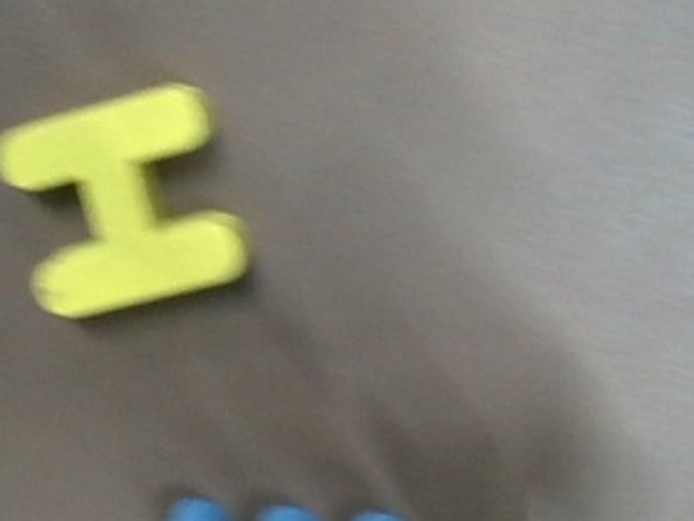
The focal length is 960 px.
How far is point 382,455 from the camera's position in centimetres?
15.7

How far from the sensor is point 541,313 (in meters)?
0.151

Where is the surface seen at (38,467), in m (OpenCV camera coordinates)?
(-0.052, 0.035, 0.161)

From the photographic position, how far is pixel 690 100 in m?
0.143

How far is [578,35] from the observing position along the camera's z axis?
0.464 ft

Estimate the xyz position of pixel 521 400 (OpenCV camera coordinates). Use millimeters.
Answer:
(28, 22, 154)

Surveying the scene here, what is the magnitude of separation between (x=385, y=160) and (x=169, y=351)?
4.7 cm

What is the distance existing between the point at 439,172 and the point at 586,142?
22 mm

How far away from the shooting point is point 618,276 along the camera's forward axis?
0.149m

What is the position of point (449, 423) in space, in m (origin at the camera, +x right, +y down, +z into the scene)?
(0.016, 0.026, 0.156)

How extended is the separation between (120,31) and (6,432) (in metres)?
0.069

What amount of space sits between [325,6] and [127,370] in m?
0.066

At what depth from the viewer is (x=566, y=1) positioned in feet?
0.461

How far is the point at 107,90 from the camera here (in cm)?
14.7

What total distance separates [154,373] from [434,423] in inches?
1.81

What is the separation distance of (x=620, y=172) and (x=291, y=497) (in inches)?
2.91

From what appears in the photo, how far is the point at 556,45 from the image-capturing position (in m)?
0.142

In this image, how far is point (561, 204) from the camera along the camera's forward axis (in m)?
0.147
